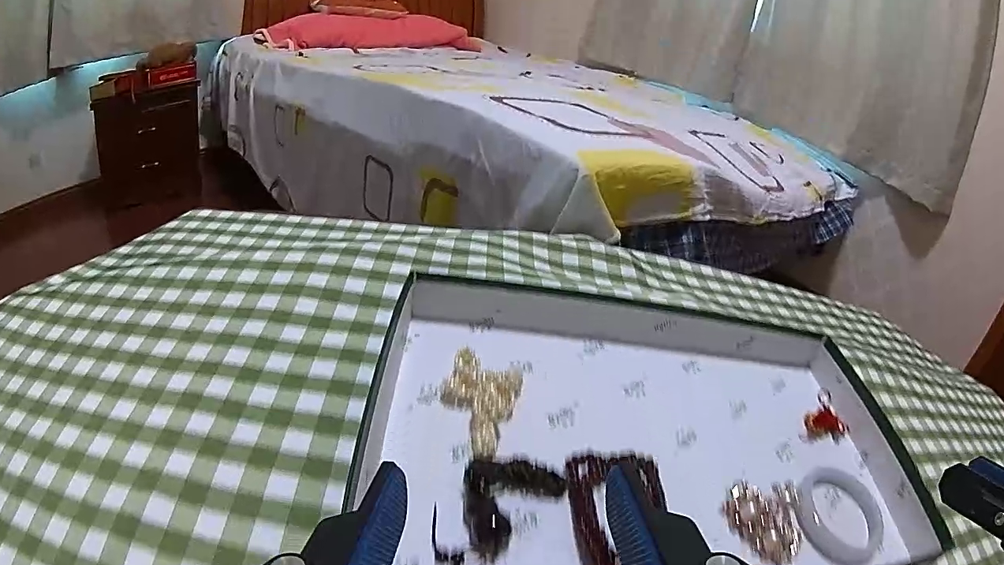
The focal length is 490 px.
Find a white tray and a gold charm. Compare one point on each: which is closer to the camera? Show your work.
White tray: at (714, 398), depth: about 30.4 cm
Gold charm: at (478, 391), depth: about 27.2 cm
Comparison: 27.2 < 30.4
Closer to the camera: gold charm
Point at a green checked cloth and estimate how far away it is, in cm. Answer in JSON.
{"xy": [158, 409], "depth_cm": 21.7}
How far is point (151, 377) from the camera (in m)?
0.233
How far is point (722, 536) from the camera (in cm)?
21.7
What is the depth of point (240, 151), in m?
1.380
